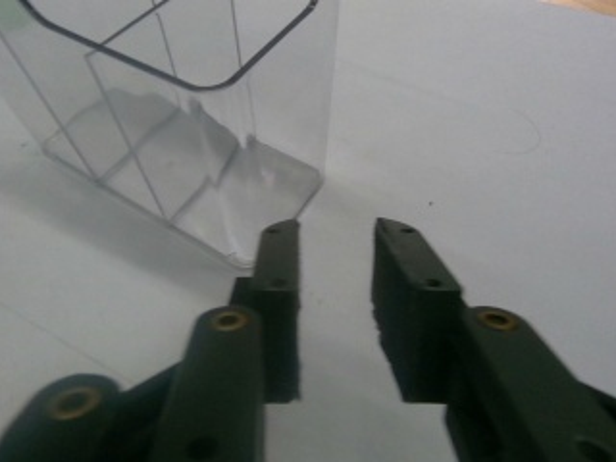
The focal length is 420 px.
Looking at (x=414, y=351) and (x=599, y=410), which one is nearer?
(x=599, y=410)

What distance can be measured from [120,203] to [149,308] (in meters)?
0.055

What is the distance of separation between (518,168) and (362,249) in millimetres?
86

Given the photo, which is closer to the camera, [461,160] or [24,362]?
[24,362]

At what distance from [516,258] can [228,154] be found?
0.406ft

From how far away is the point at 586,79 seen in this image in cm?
22.7

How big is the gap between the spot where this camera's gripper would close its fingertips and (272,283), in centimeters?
3.8

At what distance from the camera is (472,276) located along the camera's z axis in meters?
0.165

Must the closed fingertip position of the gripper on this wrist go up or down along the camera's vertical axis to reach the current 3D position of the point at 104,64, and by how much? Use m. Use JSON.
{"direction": "up", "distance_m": 0.048}

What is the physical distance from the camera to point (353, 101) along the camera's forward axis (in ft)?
0.721

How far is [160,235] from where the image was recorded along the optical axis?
6.90 inches

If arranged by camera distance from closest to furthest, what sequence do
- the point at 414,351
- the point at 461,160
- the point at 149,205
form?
the point at 414,351 < the point at 149,205 < the point at 461,160

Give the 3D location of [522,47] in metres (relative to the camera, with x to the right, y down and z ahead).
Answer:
(0.124, -0.106, 0.243)

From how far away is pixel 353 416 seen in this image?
13.8 cm

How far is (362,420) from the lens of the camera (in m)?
0.138

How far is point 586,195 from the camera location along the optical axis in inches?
7.36

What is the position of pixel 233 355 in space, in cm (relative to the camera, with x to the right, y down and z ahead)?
(-1.1, 1.8, 6.2)

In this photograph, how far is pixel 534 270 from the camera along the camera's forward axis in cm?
16.7

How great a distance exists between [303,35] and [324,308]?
0.310 ft

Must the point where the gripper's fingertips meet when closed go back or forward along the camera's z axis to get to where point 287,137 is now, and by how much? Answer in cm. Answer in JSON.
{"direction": "forward", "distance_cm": 2.3}

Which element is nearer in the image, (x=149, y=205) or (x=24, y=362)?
(x=24, y=362)

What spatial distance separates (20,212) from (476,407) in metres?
0.194

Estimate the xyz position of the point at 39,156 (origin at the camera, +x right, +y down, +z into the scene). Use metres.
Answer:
(-0.129, -0.036, 0.197)

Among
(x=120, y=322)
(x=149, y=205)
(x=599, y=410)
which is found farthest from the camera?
(x=149, y=205)

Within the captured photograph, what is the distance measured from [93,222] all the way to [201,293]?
0.061 meters

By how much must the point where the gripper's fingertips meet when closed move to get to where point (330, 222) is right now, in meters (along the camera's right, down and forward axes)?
(0.003, -0.010, 0.067)

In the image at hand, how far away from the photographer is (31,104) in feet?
0.515
